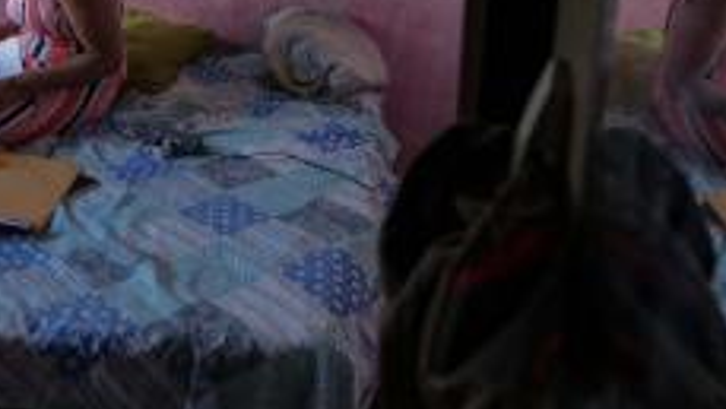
Straight-line distance, the pillow @ <321, 55> to the girl sitting on bed @ <36, 11>?
[A] 1.36 metres [B] 0.54 metres [C] 0.86 metres [D] 2.14 metres
[C] 0.86 metres
